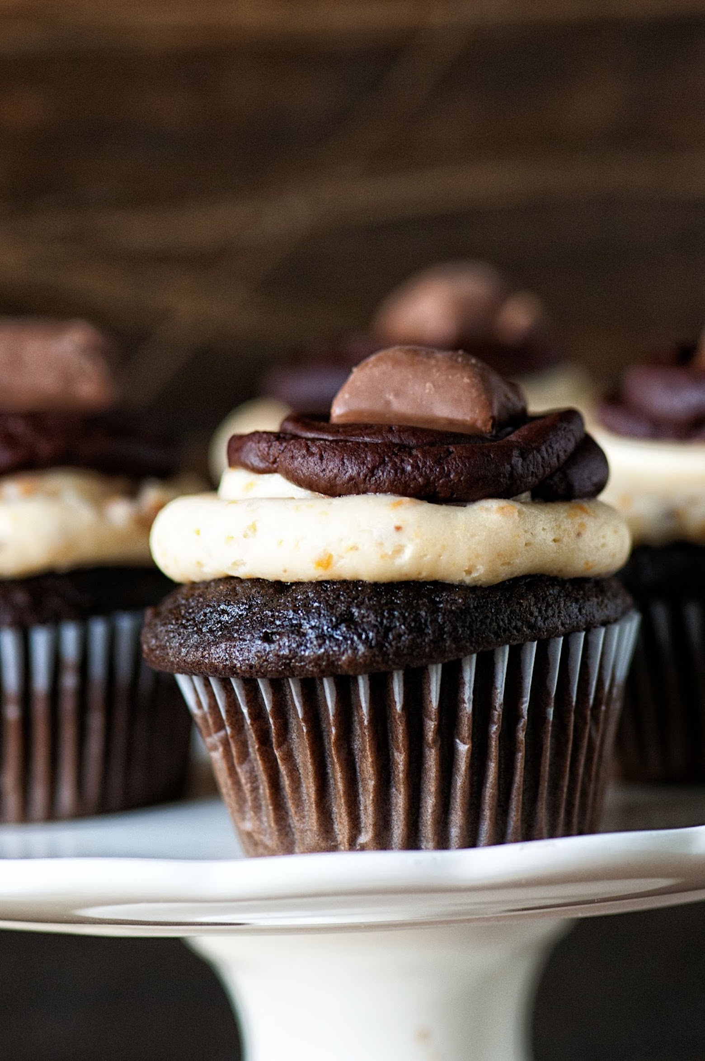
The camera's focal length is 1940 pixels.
point-to-point distance the chocolate cake top at <363, 622>–the chocolate frosting swirl at <429, 461>:
1.0 inches.
farther from lens, the surface at <52, 787> or the chocolate frosting swirl at <429, 461>:
The surface at <52, 787>.
camera-to-chocolate cake top at <363, 622> distance:
10.7 inches.
the surface at <219, 516> depth value:
11.2 inches.
